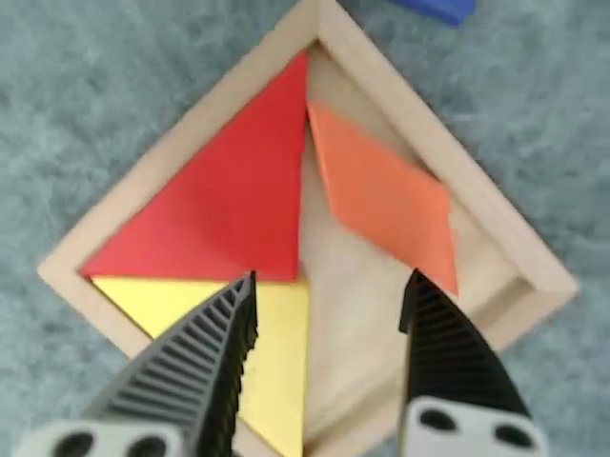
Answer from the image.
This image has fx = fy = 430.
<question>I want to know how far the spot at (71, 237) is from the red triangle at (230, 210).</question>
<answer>About 49 millimeters, straight-line.</answer>
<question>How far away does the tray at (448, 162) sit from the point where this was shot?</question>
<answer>Somewhere near 115 millimeters.</answer>
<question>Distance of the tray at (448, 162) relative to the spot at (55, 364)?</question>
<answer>It comes to 140 millimeters.</answer>
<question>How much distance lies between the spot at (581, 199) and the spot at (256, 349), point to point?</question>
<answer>That's roughly 105 millimeters.</answer>
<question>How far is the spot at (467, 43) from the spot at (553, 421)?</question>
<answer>Straight line: 118 millimeters.</answer>
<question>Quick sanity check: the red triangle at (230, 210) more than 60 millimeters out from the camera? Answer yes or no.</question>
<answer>yes</answer>
